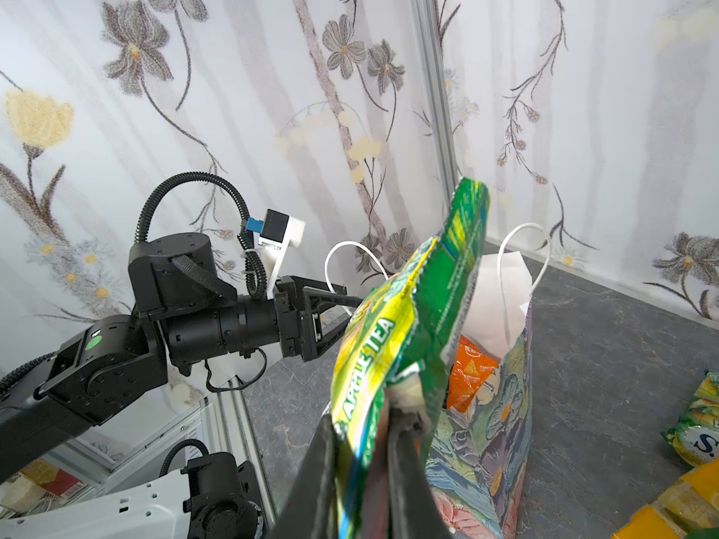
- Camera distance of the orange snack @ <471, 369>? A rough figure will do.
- 45 cm
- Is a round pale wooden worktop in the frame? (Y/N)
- N
